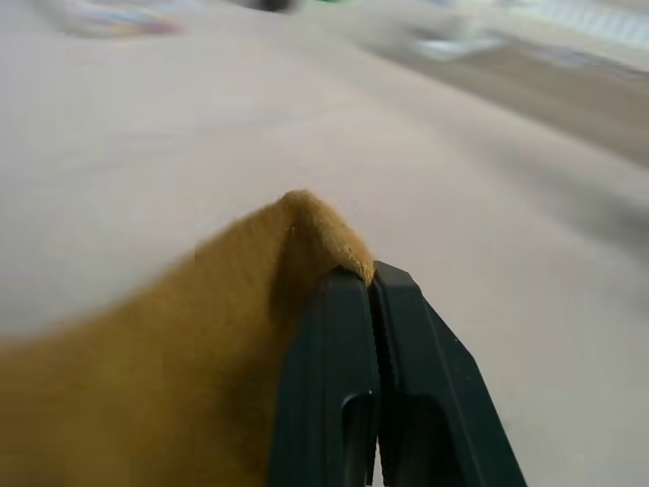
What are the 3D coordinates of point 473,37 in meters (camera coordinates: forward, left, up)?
(0.466, -0.175, 0.244)

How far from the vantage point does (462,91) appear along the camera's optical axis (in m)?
0.374

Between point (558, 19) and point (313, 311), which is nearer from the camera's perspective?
point (313, 311)

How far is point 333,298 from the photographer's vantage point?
2.82 inches

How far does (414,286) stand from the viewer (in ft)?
0.250

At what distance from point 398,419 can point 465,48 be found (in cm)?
50.2

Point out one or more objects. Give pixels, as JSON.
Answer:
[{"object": "fabric", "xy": [183, 356]}]

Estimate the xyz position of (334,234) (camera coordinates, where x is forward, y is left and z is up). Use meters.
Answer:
(0.092, -0.002, 0.002)

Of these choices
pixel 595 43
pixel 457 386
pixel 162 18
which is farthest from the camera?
pixel 162 18

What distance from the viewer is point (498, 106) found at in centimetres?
35.8

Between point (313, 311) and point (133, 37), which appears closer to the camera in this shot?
point (313, 311)

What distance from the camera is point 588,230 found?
0.724 ft

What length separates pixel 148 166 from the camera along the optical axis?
0.706 feet

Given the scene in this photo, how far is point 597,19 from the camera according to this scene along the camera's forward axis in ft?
0.971

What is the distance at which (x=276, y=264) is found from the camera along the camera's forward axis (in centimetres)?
11.7

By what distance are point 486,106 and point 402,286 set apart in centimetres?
33.4
